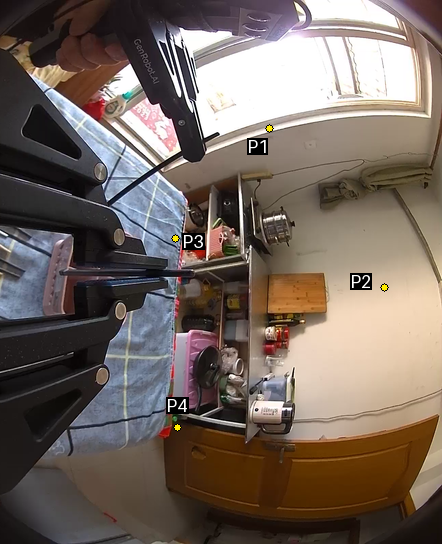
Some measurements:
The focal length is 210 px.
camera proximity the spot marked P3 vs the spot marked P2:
the spot marked P3
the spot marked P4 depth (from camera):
1194 mm
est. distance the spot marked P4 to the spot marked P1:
2203 mm
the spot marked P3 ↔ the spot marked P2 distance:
1486 mm
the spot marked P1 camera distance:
1145 mm
